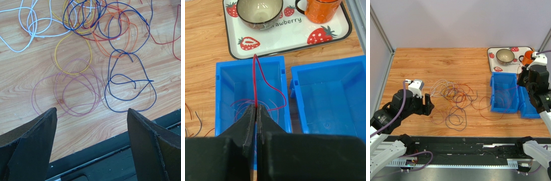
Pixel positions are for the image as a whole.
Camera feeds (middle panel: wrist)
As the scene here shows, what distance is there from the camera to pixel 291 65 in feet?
1.534

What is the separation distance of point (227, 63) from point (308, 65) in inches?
6.84

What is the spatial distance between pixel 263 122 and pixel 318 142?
0.220 feet

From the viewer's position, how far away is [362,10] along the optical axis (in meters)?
0.557

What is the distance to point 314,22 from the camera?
1.615 feet

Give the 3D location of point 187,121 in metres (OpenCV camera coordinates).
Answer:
(-0.246, 0.088, 0.426)

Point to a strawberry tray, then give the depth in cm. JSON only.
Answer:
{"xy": [274, 41], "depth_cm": 48.3}

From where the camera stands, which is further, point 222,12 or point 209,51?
point 222,12

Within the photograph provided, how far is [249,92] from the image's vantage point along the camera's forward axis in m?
0.444

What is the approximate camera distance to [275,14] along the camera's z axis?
1.504 feet

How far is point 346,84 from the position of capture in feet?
1.392

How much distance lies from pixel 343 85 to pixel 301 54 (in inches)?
5.42

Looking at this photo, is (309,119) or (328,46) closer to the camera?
(309,119)

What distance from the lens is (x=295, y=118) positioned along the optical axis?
1.401 ft

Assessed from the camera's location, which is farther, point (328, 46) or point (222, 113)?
point (328, 46)

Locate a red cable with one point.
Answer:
(254, 75)

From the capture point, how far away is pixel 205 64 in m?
0.471

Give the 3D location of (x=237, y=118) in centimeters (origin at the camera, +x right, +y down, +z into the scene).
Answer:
(-10.3, 7.6, 42.5)

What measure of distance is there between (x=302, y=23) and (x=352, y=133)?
334 mm
